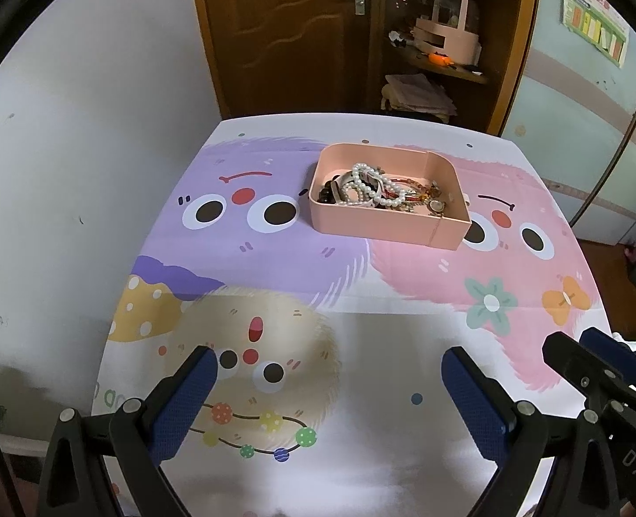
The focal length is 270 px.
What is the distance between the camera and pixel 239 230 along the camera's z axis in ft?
1.050

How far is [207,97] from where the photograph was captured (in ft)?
3.959

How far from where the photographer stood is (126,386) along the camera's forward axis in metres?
0.208

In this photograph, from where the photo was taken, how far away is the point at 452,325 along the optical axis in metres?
0.237

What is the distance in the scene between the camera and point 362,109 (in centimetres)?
137.4

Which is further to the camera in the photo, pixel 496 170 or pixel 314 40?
pixel 314 40

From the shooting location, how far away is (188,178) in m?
0.395

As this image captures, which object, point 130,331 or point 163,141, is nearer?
point 130,331

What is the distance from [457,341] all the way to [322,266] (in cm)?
15.8

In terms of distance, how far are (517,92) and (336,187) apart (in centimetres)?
84.6

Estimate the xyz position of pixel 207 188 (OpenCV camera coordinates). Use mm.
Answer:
(-165, -105, 373)

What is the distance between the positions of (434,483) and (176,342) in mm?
275

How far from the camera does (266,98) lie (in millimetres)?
1345

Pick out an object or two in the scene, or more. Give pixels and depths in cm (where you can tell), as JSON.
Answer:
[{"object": "small watch", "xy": [436, 205], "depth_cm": 32.6}, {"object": "pink open tray", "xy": [328, 220], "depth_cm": 29.2}, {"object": "pink organizer", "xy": [451, 27]}, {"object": "cartoon-monster cloth", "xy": [283, 261], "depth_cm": 29.1}, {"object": "brown door", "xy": [283, 40]}]

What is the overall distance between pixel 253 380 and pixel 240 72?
1.547 meters

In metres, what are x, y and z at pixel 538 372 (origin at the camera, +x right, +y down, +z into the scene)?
(0.232, 0.116, 0.195)

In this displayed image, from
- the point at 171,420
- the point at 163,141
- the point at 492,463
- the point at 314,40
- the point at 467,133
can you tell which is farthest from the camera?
the point at 314,40

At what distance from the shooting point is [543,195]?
35.9 cm
